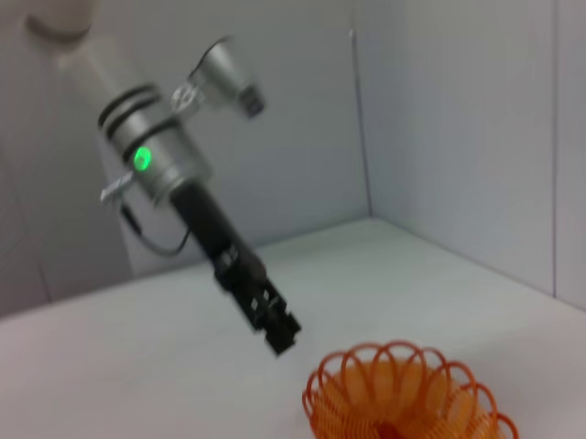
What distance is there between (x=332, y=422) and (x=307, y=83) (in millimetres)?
527

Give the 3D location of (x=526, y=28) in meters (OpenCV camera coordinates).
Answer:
(0.209, -0.177, 0.515)

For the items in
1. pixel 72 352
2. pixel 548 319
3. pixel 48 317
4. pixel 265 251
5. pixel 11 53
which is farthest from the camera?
pixel 11 53

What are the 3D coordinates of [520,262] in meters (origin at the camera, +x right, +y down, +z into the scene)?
(0.242, 0.046, 0.610)

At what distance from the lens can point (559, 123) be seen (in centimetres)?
50.8

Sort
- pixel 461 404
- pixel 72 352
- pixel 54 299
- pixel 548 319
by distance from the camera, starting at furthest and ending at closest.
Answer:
pixel 54 299
pixel 72 352
pixel 548 319
pixel 461 404

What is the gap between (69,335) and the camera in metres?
0.68

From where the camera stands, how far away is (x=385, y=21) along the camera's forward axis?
0.73 metres

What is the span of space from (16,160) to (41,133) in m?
0.07

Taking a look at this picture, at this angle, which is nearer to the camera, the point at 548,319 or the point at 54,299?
the point at 548,319

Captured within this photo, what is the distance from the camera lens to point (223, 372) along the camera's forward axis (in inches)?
21.45

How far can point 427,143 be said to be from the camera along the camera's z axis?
0.71m

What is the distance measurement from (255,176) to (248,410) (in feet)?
1.38

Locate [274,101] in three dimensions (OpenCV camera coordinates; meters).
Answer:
(-0.036, -0.175, 0.808)

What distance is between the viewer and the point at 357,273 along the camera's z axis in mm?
712

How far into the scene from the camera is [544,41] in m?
0.50

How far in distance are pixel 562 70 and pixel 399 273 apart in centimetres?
30.2

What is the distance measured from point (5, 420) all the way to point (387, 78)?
59.9 centimetres

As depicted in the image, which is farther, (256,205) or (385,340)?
(256,205)

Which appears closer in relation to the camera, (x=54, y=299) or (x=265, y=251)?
(x=265, y=251)

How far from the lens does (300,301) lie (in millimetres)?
664

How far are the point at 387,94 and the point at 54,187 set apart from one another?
0.68 meters

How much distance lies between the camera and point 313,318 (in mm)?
619
